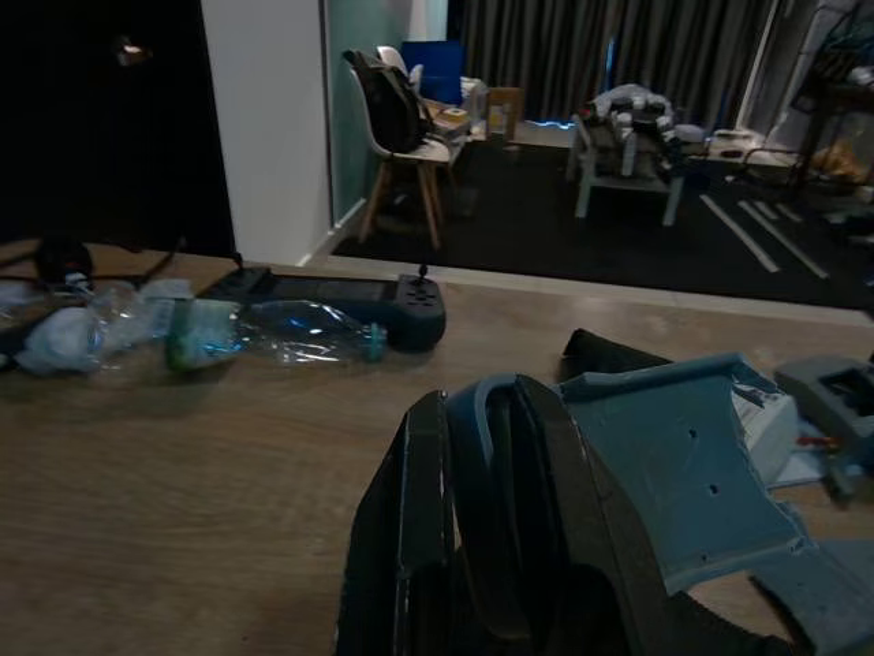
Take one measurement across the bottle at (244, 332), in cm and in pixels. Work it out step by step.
Real size ≈ 14.7 cm
Opposite edges: (168, 336), (378, 326)
Size in pixels = sqrt((378 - 168)^2 + (336 - 326)^2) = 210 px
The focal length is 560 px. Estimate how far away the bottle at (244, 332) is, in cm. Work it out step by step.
Distance from the camera = focal length * real size / size in pixels = 560 * 14.7 / 210 = 39.2 cm
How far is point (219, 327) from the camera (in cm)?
37.6
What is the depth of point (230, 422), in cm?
34.7
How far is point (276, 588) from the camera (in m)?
0.252
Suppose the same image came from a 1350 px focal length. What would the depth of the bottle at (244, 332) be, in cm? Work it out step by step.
Distance from the camera = focal length * real size / size in pixels = 1350 * 14.7 / 210 = 94.5 cm
